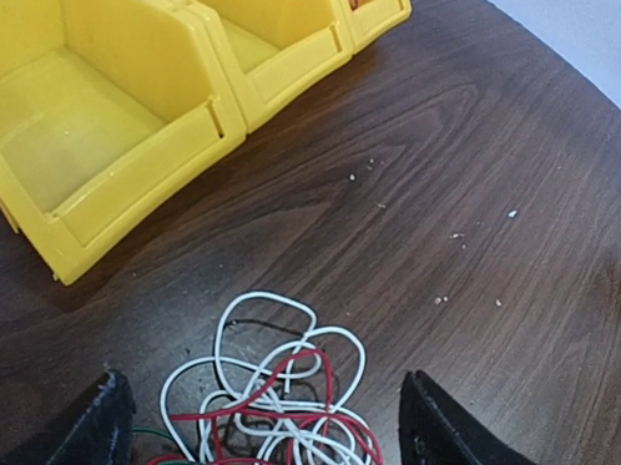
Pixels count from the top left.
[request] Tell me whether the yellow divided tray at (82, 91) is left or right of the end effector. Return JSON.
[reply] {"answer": "left"}
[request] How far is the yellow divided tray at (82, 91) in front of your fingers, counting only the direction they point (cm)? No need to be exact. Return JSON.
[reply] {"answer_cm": 19}
